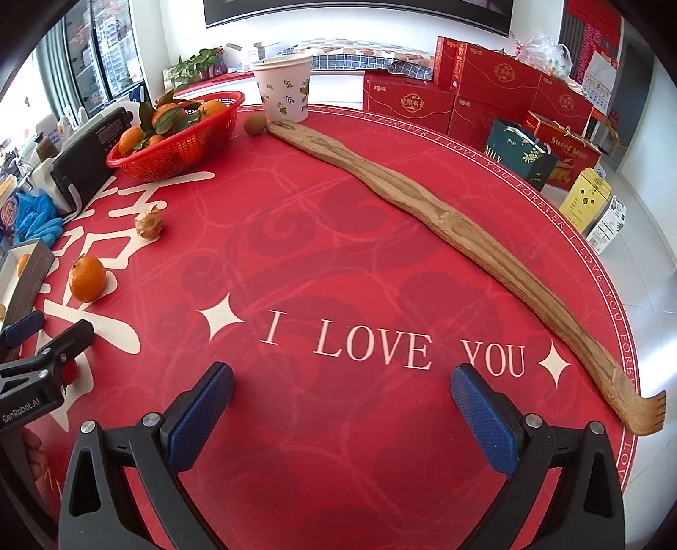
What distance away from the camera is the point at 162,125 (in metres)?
0.165

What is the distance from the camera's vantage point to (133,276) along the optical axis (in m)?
0.144

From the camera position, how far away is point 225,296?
0.135 meters

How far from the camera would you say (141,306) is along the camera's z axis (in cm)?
13.1

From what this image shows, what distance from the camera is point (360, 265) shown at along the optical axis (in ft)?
0.480

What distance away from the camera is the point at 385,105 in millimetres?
973

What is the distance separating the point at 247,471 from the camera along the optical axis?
8.8 cm

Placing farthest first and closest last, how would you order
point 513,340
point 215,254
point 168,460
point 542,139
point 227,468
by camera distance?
point 542,139 > point 215,254 > point 513,340 > point 227,468 > point 168,460

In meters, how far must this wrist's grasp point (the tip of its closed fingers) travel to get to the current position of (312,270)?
0.052

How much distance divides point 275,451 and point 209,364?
0.053 metres

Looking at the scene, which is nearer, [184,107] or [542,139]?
[184,107]

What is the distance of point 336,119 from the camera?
26.5 cm

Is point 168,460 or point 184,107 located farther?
point 184,107

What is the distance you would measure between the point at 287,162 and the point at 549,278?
0.231m

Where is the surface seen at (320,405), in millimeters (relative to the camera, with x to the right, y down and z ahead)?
(-9, 50, 106)

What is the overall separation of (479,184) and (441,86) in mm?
1210

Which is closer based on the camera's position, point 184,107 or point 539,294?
point 539,294

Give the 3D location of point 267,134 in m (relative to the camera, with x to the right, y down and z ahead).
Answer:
(-0.081, -0.171, 0.244)

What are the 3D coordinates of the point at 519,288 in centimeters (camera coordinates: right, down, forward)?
(10.6, -0.1, 12.9)

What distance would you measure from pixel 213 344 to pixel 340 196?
0.424 feet

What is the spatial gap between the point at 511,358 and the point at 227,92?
0.377 meters

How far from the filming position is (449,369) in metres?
0.114

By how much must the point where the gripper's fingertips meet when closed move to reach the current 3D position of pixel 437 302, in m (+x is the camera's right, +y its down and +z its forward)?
(0.050, -0.030, 0.004)

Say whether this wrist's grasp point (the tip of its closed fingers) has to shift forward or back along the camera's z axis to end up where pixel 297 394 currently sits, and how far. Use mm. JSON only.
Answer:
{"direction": "back", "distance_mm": 21}

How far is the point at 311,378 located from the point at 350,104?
5.027 feet

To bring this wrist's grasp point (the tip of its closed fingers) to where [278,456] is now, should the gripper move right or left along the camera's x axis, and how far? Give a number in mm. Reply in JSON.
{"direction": "left", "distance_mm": 28}

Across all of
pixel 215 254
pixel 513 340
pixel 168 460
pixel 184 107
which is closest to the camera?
pixel 168 460
